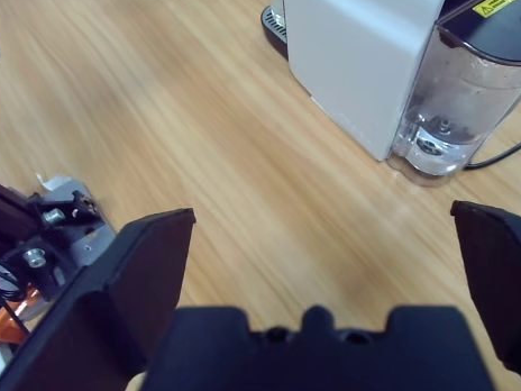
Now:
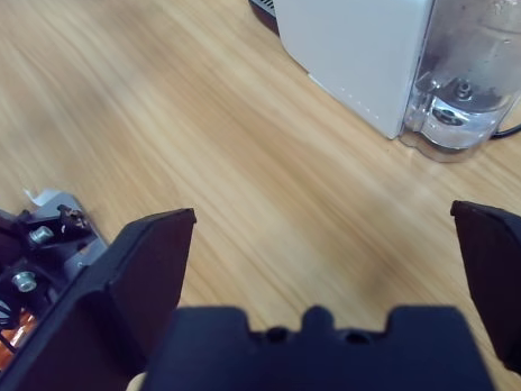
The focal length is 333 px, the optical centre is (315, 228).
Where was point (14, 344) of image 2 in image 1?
[18, 314]
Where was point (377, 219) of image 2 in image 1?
[363, 229]
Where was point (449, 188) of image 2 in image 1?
[427, 208]
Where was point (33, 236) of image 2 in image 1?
[46, 216]
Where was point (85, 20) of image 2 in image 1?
[106, 23]
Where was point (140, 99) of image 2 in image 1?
[154, 102]
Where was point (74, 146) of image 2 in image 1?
[87, 138]
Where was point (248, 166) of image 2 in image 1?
[251, 173]
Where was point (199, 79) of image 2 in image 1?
[211, 89]
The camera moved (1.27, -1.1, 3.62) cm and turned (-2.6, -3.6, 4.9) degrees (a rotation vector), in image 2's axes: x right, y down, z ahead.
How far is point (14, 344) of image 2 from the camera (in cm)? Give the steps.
Same point in image 1: (18, 314)
Lens distortion: too large to triangulate
Estimated depth ≈ 27.1 cm
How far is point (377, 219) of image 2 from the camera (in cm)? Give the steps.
Same point in image 1: (363, 229)
Lens distortion: small
Without the rotation = (363, 229) rotated by (2.6, 3.6, -4.9) degrees = (384, 209)
Shift in y = 209 − 219 = -10 px
Pixels from centre = 209 − 228 = -19 px
Depth = (focal length × move down − pixels from centre × move ahead) / shift = (333 × (-1.1) − (-19) × 3.62) / (-10) = (-366.3 − (-68.78)) / (-10) = -297.52 / (-10) = 29.8 cm
